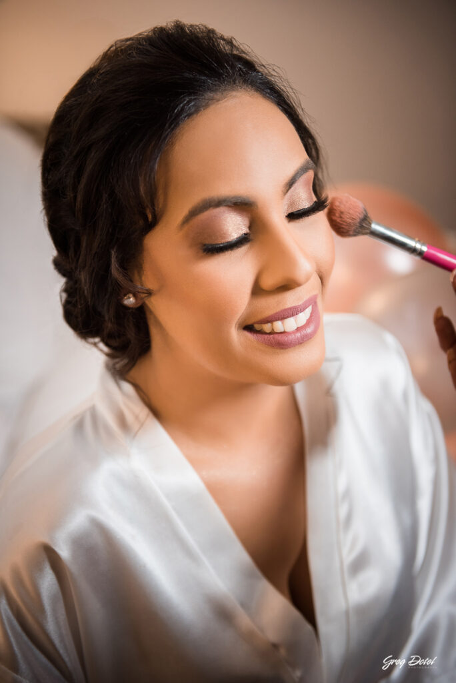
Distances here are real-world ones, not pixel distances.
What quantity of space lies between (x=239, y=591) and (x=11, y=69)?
0.63 metres

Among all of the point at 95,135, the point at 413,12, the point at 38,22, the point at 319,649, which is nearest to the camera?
the point at 95,135

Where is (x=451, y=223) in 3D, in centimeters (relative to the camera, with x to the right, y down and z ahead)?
(57, -30, 138)

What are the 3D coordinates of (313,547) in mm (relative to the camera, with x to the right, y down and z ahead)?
(106, 254, 666)

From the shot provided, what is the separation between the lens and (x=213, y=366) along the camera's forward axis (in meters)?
0.53

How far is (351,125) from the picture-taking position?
86cm

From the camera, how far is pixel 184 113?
18.4 inches

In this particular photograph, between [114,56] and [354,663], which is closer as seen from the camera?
[114,56]

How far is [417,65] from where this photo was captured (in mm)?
1075

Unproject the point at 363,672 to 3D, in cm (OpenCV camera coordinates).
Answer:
(17, 43, 70)

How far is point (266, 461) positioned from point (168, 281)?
0.29 m

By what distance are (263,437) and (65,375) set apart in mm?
322

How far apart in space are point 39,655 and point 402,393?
1.82ft

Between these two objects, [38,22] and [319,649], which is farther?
[319,649]

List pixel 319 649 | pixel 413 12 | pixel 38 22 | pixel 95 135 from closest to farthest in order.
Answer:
pixel 95 135 → pixel 38 22 → pixel 319 649 → pixel 413 12

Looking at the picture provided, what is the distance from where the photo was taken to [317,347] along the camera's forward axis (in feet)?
1.74

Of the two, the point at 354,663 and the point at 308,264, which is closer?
the point at 308,264

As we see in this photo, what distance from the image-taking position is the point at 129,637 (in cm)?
60

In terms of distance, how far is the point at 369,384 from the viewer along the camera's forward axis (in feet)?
2.50

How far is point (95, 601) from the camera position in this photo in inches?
22.5

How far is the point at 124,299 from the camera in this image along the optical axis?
1.80ft

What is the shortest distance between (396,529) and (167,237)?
0.52 metres

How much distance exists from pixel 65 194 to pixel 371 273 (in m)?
0.64
